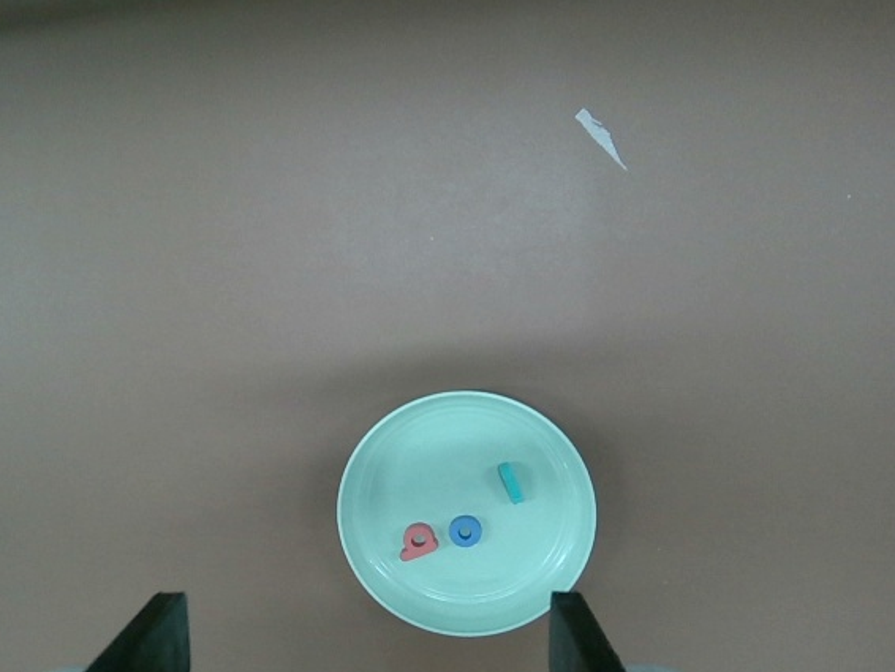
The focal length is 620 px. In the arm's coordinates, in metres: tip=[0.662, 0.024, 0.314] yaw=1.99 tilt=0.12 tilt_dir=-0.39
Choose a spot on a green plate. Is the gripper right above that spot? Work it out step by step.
Green plate: pixel (427, 462)
Spot straight below the gripper: (434, 381)
Gap right in the picture ~ -0.005 m
Gap up in the picture ~ -0.065 m
Picture right, in the arm's axes = (cos(yaw), sin(yaw)) = (cos(1.99), sin(1.99)) = (-0.407, 0.913)
Picture up, in the arm's axes = (-sin(yaw), cos(yaw)) = (-0.913, -0.407)
Move = gap right * picture right + gap up * picture up = -0.005 * (-0.407, 0.913) + (-0.065) * (-0.913, -0.407) = (0.061, 0.022) m
Target = tip + move = (0.662, 0.024) + (0.061, 0.022) = (0.723, 0.046) m
Distance to move = sqrt(0.061**2 + 0.022**2) = 0.065 m
Lined up (within 0.02 m)? 0.065 >= 0.02, so no
